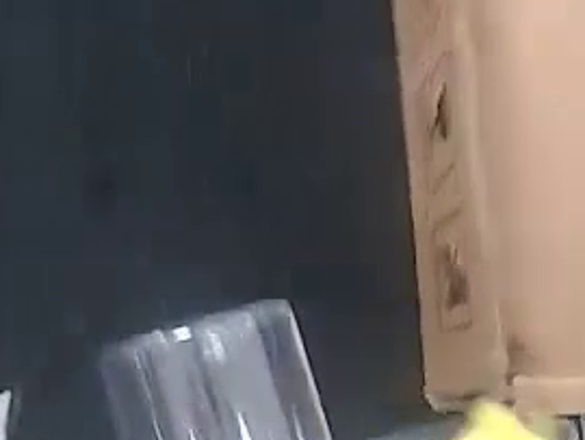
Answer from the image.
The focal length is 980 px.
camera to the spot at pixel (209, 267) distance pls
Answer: It's roughly 22.3 cm from the lens.
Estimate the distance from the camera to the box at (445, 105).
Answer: That's 19.9 cm.
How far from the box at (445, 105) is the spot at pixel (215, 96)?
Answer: Looks like 5.7 cm.
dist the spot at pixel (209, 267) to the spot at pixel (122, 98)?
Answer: Just about 4.5 cm.
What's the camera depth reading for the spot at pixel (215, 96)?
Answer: Estimated at 23.2 cm.
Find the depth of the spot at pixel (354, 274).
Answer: The spot at pixel (354, 274) sits about 22.7 cm away.
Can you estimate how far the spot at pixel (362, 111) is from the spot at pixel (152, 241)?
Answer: 5.7 cm
